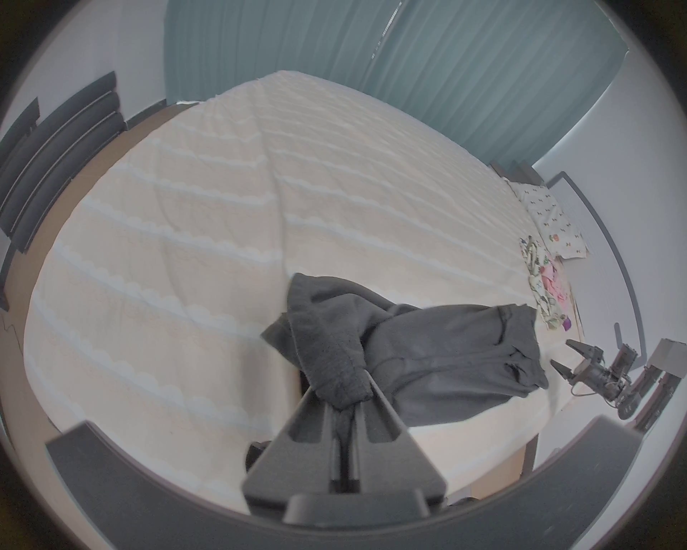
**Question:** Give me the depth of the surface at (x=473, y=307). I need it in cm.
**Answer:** 26.7

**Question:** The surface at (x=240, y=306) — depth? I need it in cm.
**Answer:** 16.5

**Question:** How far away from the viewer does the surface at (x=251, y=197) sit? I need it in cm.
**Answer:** 22.5

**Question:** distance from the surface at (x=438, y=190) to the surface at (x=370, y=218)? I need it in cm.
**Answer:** 27.7

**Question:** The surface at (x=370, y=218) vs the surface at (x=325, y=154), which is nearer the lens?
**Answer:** surface at (x=370, y=218)

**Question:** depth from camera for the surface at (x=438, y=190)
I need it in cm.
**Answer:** 41.8

